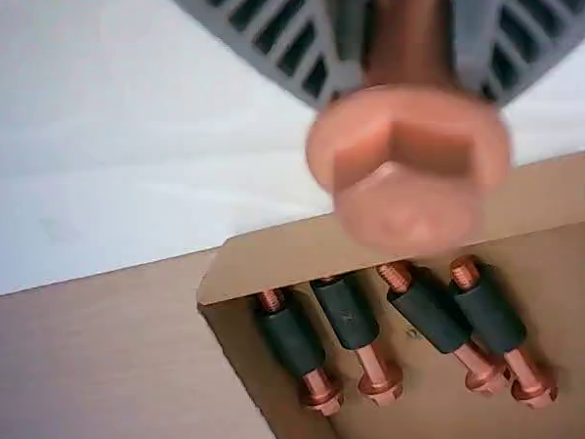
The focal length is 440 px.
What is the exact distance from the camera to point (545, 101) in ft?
0.763

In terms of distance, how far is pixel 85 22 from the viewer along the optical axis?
27.4 centimetres

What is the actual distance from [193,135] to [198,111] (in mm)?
15

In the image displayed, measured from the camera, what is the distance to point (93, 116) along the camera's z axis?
293 millimetres

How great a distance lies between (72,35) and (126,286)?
0.164m

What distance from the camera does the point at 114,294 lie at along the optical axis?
0.284m

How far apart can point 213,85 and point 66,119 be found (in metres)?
0.106

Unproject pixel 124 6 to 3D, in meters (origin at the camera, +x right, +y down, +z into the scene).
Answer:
(-0.102, -0.130, 0.266)

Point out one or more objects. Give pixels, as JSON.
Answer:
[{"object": "copper bolt", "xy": [410, 167]}]

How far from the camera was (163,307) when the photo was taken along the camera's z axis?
288 mm

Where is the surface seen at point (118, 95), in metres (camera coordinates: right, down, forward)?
(-0.114, -0.081, 0.287)

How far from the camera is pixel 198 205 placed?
29.9cm

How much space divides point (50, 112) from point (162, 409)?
0.670ft

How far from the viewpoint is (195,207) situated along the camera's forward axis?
0.299m

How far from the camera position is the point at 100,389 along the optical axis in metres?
0.257
